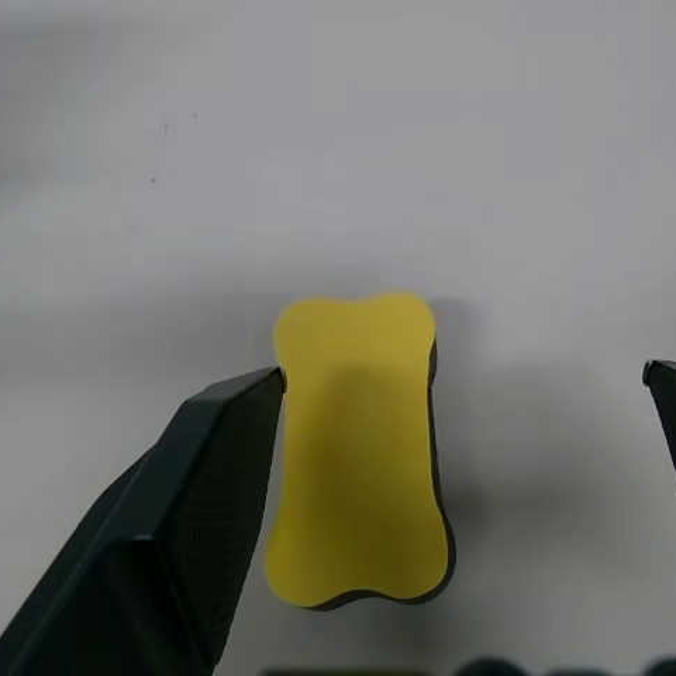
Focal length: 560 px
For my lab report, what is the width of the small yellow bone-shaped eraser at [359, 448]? I'd estimate 30 millimeters.
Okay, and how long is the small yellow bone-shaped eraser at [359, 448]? 61 millimeters, roughly.
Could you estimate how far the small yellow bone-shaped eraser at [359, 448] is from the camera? It's 110 millimeters away.
